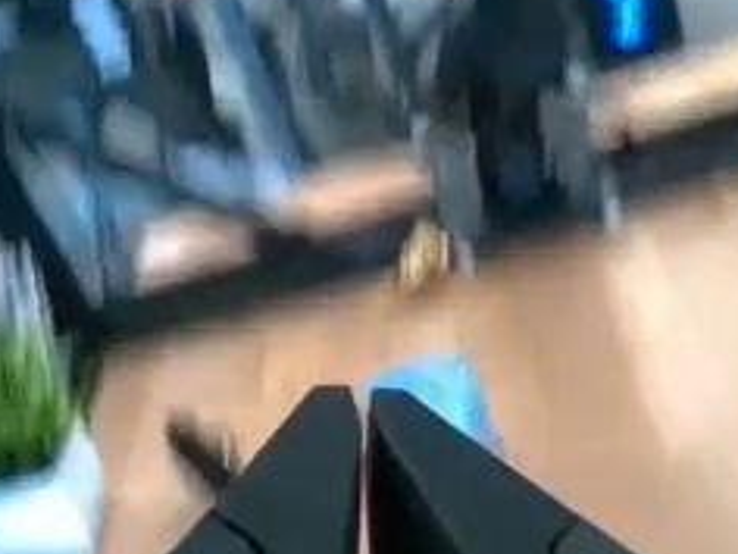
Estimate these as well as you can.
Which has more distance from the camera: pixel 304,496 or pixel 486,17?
Pixel 486,17
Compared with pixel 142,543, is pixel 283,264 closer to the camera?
Nope
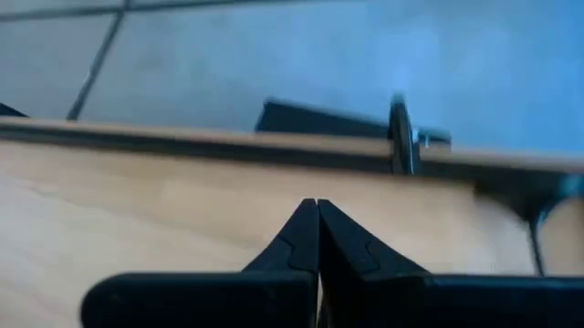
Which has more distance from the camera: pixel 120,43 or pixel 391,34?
Pixel 120,43
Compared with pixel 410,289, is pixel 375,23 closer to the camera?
Nope
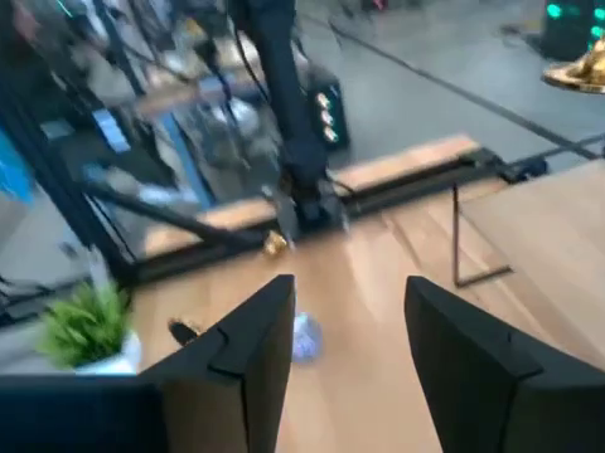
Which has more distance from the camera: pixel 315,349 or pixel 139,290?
Pixel 139,290
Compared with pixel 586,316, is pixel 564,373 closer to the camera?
Yep
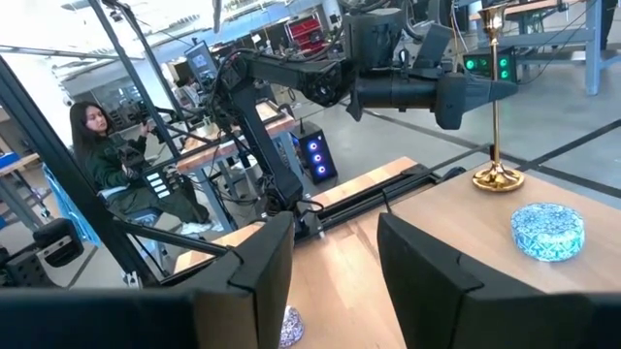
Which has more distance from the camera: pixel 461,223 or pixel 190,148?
Pixel 190,148
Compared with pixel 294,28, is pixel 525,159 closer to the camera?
Yep
